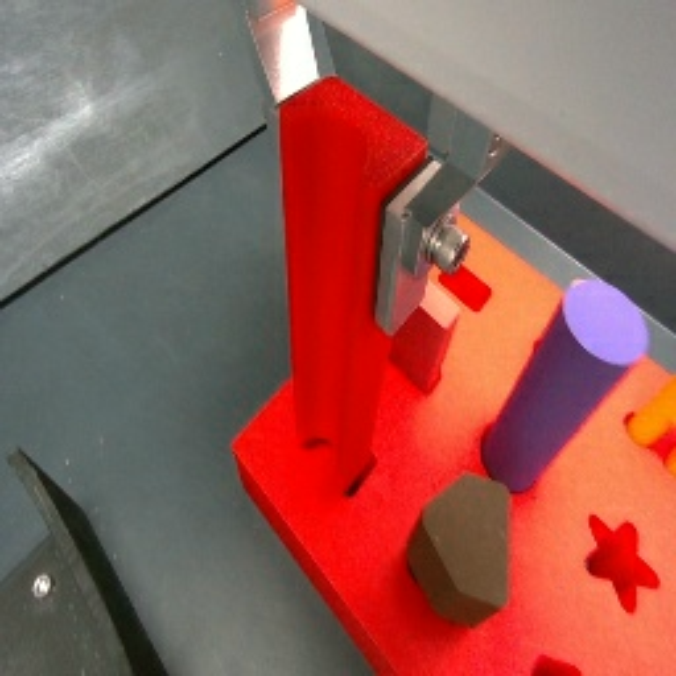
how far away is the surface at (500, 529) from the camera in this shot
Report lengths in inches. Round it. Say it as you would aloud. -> seven inches
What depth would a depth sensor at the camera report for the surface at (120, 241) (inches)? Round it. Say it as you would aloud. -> fifteen inches
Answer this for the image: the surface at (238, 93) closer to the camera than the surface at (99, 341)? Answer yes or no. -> no
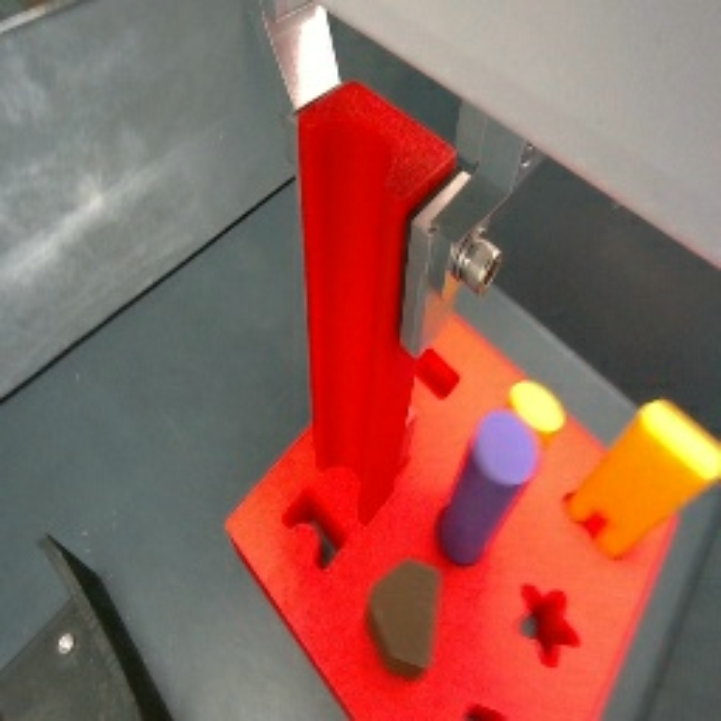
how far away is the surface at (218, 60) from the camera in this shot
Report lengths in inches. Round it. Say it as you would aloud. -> nineteen inches
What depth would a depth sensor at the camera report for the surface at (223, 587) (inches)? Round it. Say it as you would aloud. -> thirteen inches
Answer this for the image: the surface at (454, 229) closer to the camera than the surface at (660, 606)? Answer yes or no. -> yes
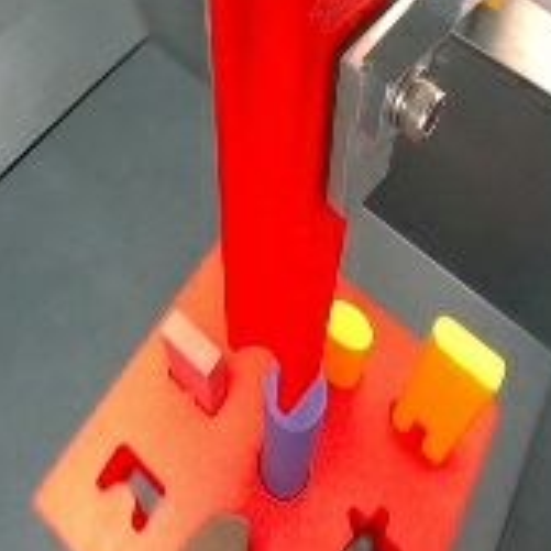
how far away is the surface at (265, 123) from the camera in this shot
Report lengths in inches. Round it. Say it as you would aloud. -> six inches
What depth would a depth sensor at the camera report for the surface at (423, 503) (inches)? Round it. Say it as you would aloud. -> fourteen inches
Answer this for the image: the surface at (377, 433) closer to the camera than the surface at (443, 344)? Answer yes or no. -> no
